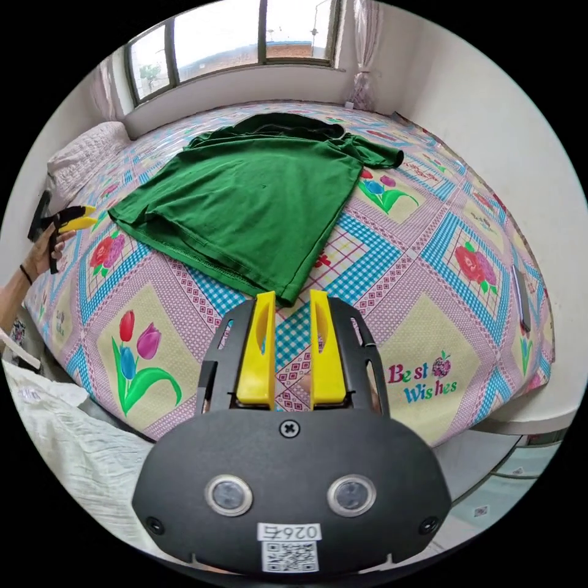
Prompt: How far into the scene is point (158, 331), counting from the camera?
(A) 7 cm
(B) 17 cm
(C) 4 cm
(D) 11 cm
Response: B

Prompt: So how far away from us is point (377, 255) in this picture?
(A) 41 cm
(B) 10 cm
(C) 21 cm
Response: C

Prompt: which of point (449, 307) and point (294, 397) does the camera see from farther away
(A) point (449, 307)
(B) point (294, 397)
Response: A

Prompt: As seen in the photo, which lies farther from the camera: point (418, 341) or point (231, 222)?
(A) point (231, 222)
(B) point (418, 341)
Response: A

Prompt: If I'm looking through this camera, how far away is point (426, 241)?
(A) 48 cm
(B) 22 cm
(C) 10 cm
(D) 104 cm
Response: B

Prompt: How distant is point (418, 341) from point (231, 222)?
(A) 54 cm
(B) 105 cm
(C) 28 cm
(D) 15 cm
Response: C

